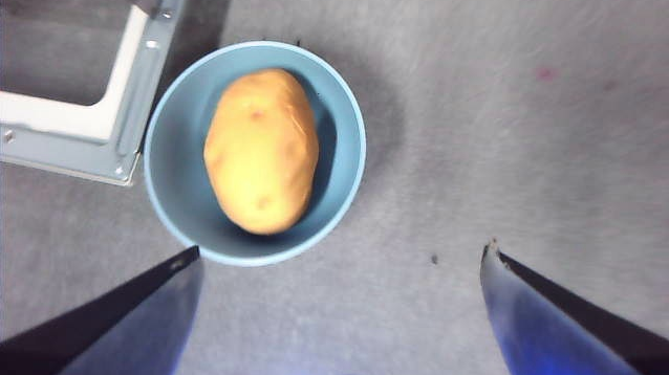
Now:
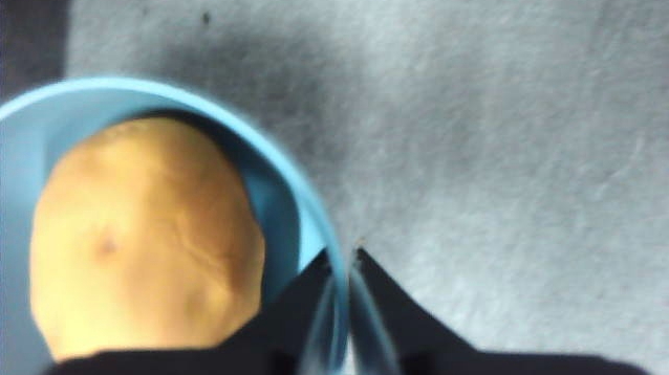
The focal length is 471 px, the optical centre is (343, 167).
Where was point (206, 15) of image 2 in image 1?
[298, 41]
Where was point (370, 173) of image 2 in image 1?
[384, 122]
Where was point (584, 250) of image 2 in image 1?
[498, 162]
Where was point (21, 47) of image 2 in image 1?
[189, 53]
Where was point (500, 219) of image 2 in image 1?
[454, 146]
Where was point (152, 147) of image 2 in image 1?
[284, 79]
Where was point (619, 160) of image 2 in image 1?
[514, 116]
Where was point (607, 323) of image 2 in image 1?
[513, 202]
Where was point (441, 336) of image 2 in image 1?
on the gripper
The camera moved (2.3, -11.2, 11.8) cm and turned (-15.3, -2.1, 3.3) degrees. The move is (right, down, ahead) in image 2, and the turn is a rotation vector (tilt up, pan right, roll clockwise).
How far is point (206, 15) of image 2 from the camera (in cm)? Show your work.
In image 1: (298, 41)
Lens distortion: small
Corrected for the turn = (298, 41) rotated by (15.3, 2.1, -3.3) degrees = (299, -104)
Disparity in y = -104 - 15 = -119 px
Pixels from centre = -104 - 167 = -271 px
Depth = (focal length × move down - pixels from centre × move ahead) / disparity = (471 × (-11.2) - (-271) × 11.8) / (-119) = (-5275.2 - (-3197.8)) / (-119) = -2077.4 / (-119) = 17.5 cm
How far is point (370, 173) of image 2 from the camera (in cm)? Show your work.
In image 1: (384, 122)
Lens distortion: small
Corrected for the turn = (384, 122) rotated by (15.3, 2.1, -3.3) degrees = (398, -15)
Disparity in y = -15 - 173 = -188 px
Pixels from centre = -15 - 167 = -182 px
Depth = (focal length × move down - pixels from centre × move ahead) / disparity = (471 × (-11.2) - (-182) × 11.8) / (-188) = (-5275.2 - (-2147.6)) / (-188) = -3127.6 / (-188) = 16.6 cm
